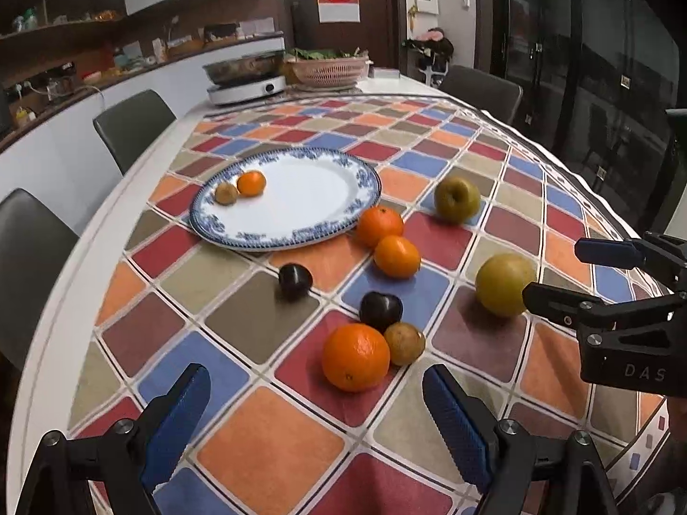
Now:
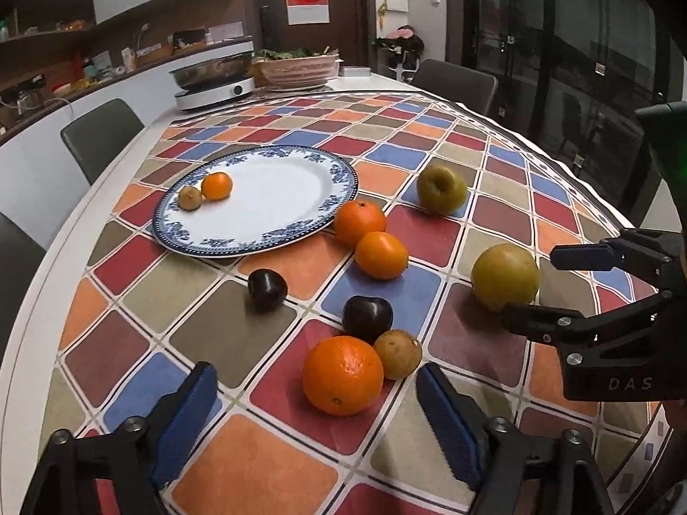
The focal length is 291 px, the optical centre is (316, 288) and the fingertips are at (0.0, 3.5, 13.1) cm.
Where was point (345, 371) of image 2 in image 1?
[357, 352]
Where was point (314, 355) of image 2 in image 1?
[332, 338]
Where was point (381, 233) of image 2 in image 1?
[398, 237]
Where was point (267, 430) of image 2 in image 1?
[287, 401]
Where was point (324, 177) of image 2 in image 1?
[351, 181]
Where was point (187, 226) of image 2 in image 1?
[223, 219]
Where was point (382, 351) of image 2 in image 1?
[390, 340]
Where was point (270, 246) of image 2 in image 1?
[299, 243]
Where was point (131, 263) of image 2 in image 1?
[168, 250]
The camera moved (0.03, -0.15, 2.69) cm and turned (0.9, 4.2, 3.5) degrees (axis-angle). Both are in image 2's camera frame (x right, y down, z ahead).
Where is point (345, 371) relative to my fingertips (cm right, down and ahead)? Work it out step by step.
Same point in image 1: (357, 352)
Lens distortion: small
Without the rotation = (357, 352) rotated by (-0.9, -4.2, -3.5) degrees = (339, 354)
Parallax in y = 354 - 371 = -17 px
Pixels from centre = 354 - 288 = 66 px
Depth = (focal length * move down - pixels from centre * move ahead) / parallax = (291 * (-0.15) - 66 * 2.69) / (-17) = (-43.65 - 177.54) / (-17) = -221.19 / (-17) = 13.0 cm
Right of the camera: about 1.3 cm
Down from the camera: about 3.9 cm
Offset = (right, down, depth) - fingertips = (1.3, 3.9, 13.0) - (0.0, 3.5, 13.1) = (1.3, 0.4, -0.1) cm
If I closed now, would that point be between the fingertips? yes
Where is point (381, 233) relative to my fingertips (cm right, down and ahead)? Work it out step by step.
Same point in image 1: (398, 237)
Lens distortion: small
Without the rotation = (398, 237) rotated by (-0.9, -4.2, -3.5) degrees = (372, 238)
Parallax in x = 372 - 381 = -9 px, too small to triangulate
Depth: about 19.3 cm
Right of the camera: about 4.5 cm
Down from the camera: about -3.8 cm
Offset = (right, down, depth) - fingertips = (4.5, -3.8, 19.3) - (0.0, 3.5, 13.1) = (4.5, -7.3, 6.2) cm
If I closed now, would that point be between the fingertips? no
